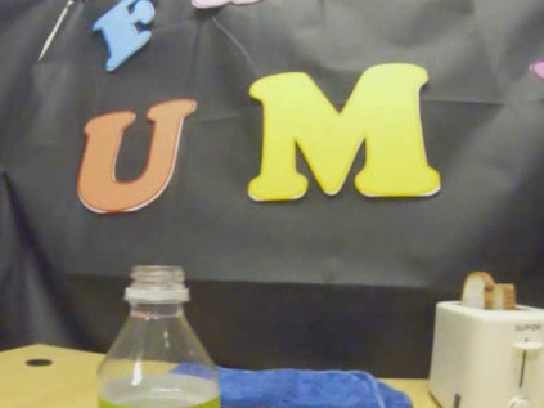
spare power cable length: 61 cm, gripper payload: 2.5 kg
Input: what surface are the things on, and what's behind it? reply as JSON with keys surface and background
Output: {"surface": "light wood-coloured tabletop", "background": "black sheet"}
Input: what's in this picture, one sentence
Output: A table with an open clear bottle holding yellow-green liquid, a blue cloth and a white toaster with bread in it, in front of a black backdrop with colourful letters on it.
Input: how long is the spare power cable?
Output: 61 cm
Input: Tell me how far into the scene the white toaster located at (493, 366) sits, measured from the camera. (in centimeters)
Output: 36.8 centimeters
